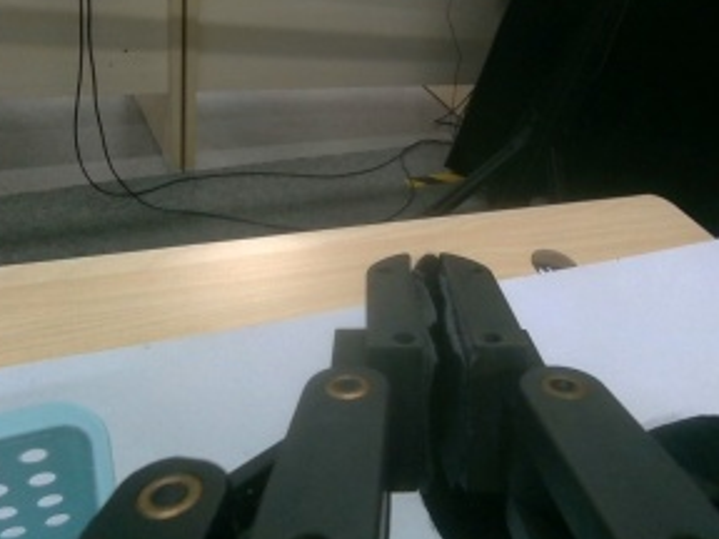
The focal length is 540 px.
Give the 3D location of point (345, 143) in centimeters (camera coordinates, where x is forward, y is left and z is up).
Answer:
(183.9, 4.6, 42.9)

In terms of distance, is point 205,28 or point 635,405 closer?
point 635,405

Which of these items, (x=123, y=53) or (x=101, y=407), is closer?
(x=101, y=407)

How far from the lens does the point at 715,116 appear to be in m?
1.22

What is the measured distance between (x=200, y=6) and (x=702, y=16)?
114.6 cm

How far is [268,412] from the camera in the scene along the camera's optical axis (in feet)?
0.97

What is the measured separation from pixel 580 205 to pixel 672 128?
93.6 centimetres

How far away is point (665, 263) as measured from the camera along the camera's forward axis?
497 mm

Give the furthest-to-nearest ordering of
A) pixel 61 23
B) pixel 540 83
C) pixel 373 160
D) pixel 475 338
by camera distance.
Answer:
pixel 373 160, pixel 540 83, pixel 61 23, pixel 475 338

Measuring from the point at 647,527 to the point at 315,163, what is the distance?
1704 millimetres

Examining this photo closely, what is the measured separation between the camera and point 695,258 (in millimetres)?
514

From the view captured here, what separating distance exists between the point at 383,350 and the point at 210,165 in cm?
158.6

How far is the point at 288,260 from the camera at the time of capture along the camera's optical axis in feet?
1.36

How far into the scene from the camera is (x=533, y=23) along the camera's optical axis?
1.30 m

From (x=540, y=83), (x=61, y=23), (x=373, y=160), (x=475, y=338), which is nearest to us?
(x=475, y=338)

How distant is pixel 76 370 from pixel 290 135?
62.25 inches

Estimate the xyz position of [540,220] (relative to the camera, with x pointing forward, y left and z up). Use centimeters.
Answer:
(53.9, -18.2, 4.9)

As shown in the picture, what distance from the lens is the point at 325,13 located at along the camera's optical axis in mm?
1402

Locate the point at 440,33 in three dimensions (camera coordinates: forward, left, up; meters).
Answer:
(1.602, -0.243, 0.706)

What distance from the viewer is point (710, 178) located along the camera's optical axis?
4.100ft

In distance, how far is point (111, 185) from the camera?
1.41 metres

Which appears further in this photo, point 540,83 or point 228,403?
point 540,83

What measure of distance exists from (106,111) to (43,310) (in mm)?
1520
